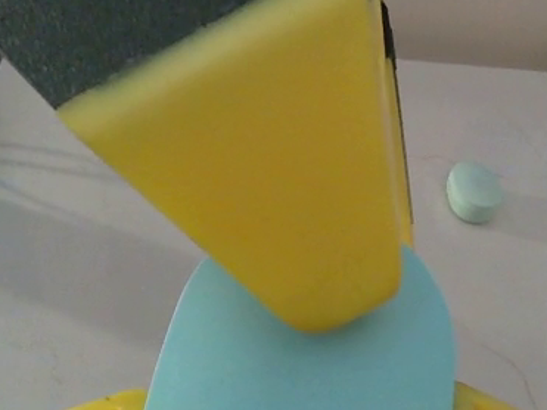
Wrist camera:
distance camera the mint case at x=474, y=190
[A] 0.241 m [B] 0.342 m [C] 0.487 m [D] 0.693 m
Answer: C
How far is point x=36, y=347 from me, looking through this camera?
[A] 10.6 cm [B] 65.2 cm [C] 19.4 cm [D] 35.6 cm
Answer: D
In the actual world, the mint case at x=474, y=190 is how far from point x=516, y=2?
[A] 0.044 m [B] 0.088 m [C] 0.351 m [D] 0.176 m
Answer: C
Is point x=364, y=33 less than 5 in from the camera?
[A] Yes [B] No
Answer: A
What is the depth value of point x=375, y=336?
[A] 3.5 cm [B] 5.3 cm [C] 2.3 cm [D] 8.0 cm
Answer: D
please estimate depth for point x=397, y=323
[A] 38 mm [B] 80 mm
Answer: B
